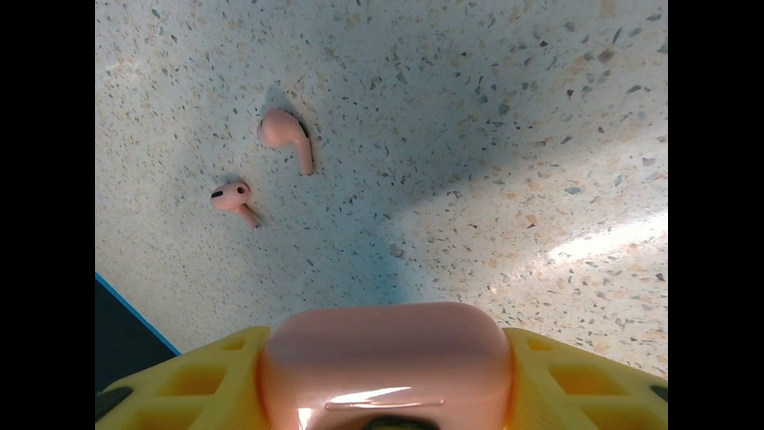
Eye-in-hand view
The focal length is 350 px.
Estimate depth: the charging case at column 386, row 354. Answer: roughly 7.2 cm
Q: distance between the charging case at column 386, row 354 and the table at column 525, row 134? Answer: roughly 8.1 cm
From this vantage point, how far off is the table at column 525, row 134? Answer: roughly 11.2 cm
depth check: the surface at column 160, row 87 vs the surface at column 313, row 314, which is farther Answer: the surface at column 160, row 87
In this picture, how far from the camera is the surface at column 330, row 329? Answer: roughly 7.5 cm
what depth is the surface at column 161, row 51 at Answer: roughly 16.8 cm
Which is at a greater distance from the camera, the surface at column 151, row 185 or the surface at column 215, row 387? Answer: the surface at column 151, row 185
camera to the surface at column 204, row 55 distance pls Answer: roughly 15.6 cm
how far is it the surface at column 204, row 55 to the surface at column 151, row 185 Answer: roughly 13.7 cm
